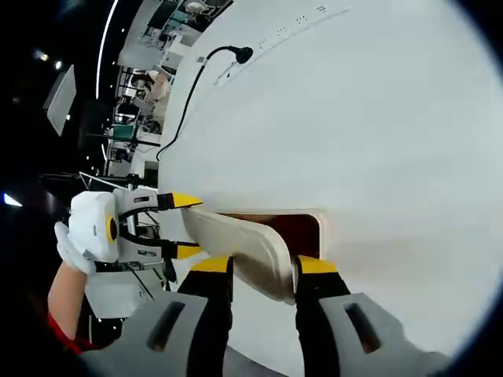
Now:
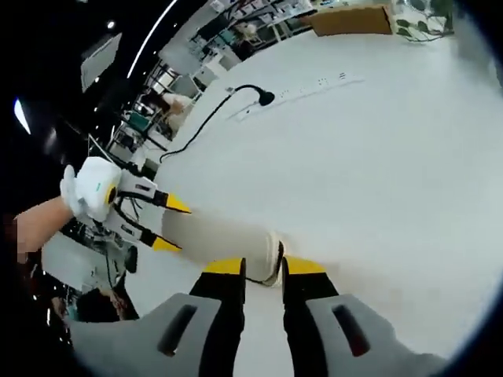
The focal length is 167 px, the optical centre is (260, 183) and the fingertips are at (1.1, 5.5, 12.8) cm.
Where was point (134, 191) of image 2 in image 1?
[135, 207]
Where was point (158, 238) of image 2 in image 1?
[179, 246]
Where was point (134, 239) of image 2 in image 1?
[156, 260]
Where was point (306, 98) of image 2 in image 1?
[285, 42]
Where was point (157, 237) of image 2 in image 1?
[178, 245]
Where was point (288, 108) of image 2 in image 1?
[268, 59]
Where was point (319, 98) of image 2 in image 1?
[299, 39]
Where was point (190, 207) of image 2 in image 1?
[200, 196]
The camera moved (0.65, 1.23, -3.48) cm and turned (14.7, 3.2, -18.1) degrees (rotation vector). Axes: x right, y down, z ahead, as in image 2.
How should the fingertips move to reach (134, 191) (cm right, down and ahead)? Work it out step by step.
Same point in image 1: (135, 207)
Lens distortion: too large to triangulate
Depth by eye ≈ 19.1 cm
Right of the camera ≈ -18.1 cm
Down from the camera ≈ 1.2 cm
Offset = (right, down, depth) - fingertips = (-18.1, 1.2, 19.1) - (1.1, 5.5, 12.8) = (-19.2, -4.3, 6.3) cm
Between the fingers? no
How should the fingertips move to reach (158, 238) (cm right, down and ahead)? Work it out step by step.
Same point in image 1: (179, 246)
Lens distortion: too large to triangulate
Depth by eye ≈ 20.2 cm
Right of the camera ≈ -15.0 cm
Down from the camera ≈ 8.2 cm
Offset = (right, down, depth) - fingertips = (-15.0, 8.2, 20.2) - (1.1, 5.5, 12.8) = (-16.1, 2.7, 7.4) cm
Between the fingers? no
